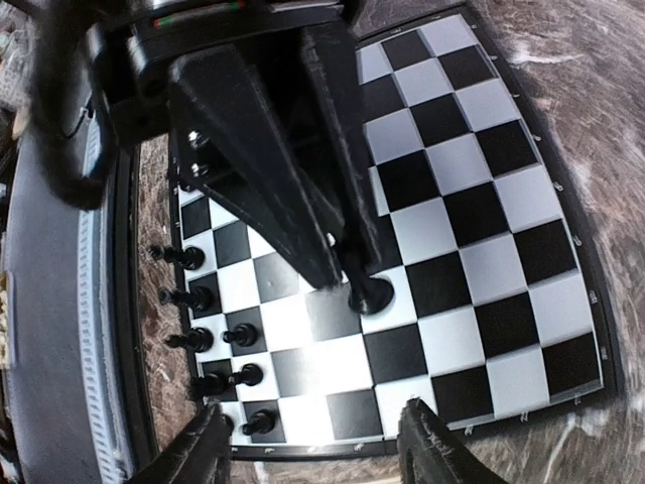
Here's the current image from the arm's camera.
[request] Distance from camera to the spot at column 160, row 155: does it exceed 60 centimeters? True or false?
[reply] False
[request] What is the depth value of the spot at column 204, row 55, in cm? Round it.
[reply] Depth: 8 centimeters.
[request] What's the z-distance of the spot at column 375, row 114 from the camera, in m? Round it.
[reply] I'd say 0.21 meters.
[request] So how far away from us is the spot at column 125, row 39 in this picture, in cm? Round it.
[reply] I'd estimate 8 centimeters.
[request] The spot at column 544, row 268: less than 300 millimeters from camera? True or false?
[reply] True
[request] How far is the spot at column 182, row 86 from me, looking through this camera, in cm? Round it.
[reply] It's about 8 centimeters away.
